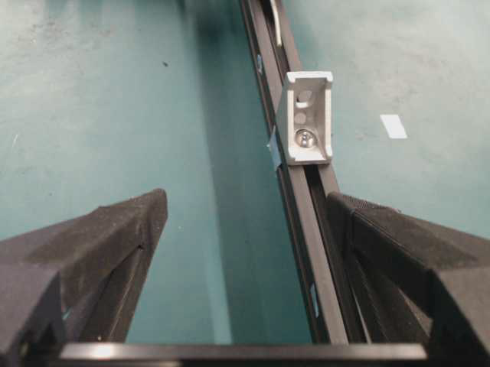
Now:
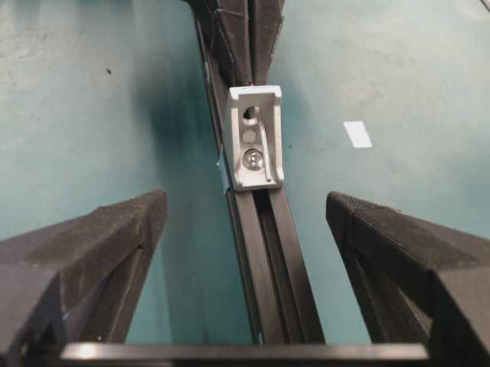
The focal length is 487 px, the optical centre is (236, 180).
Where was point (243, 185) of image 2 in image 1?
[296, 160]
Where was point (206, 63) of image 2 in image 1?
[258, 55]
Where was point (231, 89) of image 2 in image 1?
[288, 73]
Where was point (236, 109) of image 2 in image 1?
[292, 92]
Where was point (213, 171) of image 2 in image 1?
[262, 153]
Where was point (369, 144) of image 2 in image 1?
[404, 136]
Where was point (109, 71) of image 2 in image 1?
[165, 64]
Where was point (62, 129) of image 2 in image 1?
[125, 113]
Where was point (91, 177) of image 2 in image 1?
[152, 156]
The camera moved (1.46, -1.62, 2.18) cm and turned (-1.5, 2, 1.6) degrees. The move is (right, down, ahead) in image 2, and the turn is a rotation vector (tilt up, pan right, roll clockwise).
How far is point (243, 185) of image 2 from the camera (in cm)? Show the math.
Match in image 1: (296, 160)
Lens distortion: small
Corrected for the turn = (296, 160) rotated by (1.5, -2, -1.6) degrees = (278, 146)
Disparity in y = 146 − 185 = -39 px
Pixels from centre = 146 − 180 = -34 px
Depth = (focal length × move down − pixels from centre × move ahead) ÷ disparity = (487 × (-1.62) − (-34) × 2.18) ÷ (-39) = (-788.94 − (-74.12)) ÷ (-39) = -714.82 ÷ (-39) = 18.3 cm
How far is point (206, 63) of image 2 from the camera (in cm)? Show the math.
Match in image 1: (258, 55)
Lens distortion: small
Corrected for the turn = (258, 55) rotated by (1.5, -2, -1.6) degrees = (237, 41)
Disparity in x = 237 − 206 = 31 px
Pixels from centre = 237 − 236 = 1 px
Depth = (focal length × move right − pixels from centre × move ahead) ÷ disparity = (487 × 1.46 − 1 × 2.18) ÷ 31 = (711.02 − 2.18) ÷ 31 = 708.84 ÷ 31 = 22.9 cm
